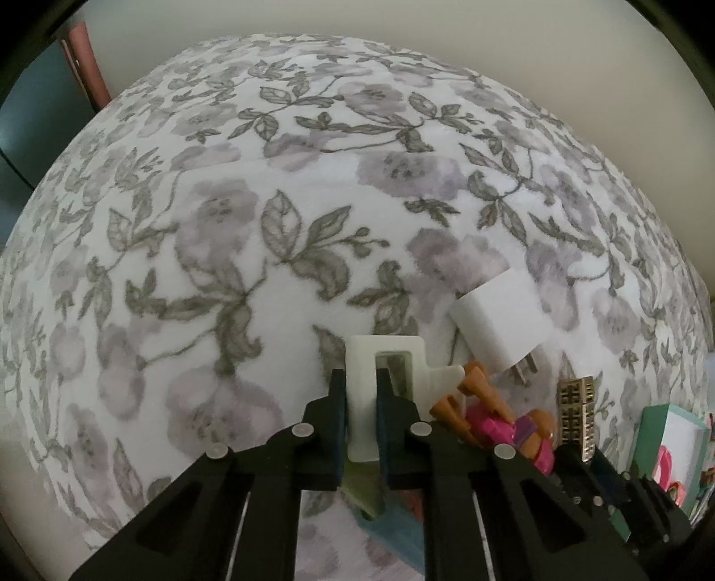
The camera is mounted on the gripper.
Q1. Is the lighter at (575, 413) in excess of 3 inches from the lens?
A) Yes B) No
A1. A

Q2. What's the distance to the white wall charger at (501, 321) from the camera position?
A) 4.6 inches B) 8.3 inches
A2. A

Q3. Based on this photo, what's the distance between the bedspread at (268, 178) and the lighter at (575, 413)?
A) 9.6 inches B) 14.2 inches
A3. A

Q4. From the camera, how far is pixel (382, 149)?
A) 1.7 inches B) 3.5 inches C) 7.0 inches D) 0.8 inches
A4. C

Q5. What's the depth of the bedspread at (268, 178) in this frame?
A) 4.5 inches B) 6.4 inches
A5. B

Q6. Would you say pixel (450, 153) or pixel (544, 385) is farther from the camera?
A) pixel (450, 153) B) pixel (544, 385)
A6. A

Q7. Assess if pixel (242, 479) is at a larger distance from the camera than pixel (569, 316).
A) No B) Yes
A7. A

